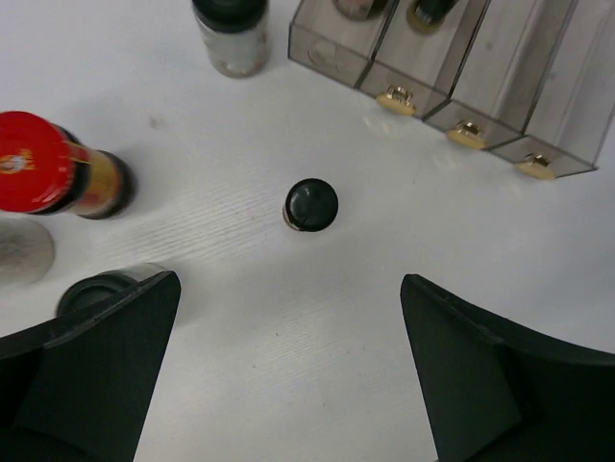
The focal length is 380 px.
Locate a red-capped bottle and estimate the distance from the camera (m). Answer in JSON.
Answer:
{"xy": [39, 164], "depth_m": 0.238}

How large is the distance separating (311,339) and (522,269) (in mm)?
244

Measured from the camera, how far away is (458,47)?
0.405m

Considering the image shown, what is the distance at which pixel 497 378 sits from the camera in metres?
0.077

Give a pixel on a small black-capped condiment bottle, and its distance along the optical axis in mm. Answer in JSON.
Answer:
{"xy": [311, 205], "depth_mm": 281}

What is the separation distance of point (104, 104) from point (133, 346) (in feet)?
1.116

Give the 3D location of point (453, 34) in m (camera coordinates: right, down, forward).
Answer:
(0.163, -0.221, 0.404)

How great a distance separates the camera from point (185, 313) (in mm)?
376

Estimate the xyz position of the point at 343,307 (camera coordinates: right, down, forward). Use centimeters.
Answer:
(4.2, 7.3, 39.1)

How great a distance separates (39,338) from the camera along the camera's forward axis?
8.0cm

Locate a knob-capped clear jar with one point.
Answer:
(231, 35)

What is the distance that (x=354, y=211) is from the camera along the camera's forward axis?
1.290ft

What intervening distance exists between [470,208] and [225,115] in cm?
27.8

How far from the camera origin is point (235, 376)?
0.380 meters

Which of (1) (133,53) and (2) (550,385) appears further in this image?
(1) (133,53)

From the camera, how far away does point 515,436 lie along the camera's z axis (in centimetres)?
7.2

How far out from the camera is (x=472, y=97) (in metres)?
0.406

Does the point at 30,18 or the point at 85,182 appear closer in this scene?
the point at 85,182
